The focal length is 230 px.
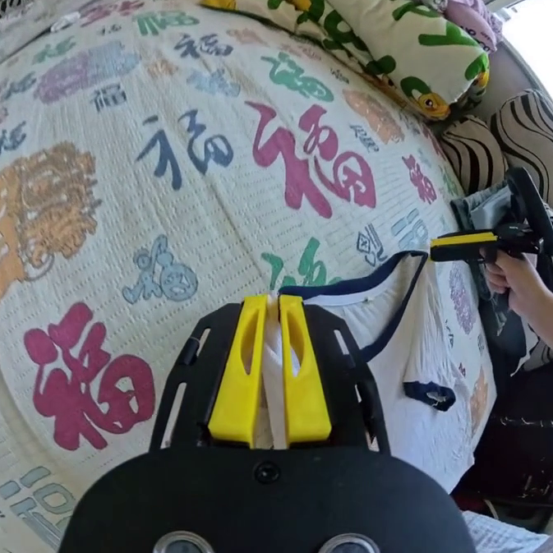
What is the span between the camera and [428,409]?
1.004 ft

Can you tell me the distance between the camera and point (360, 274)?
0.295 m

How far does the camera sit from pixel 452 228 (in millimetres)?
490

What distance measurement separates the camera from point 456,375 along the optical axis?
0.356m

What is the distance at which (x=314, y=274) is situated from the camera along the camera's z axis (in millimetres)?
259

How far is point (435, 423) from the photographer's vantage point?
12.29 inches

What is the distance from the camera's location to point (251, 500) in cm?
3.7

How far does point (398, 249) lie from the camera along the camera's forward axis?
0.349 m
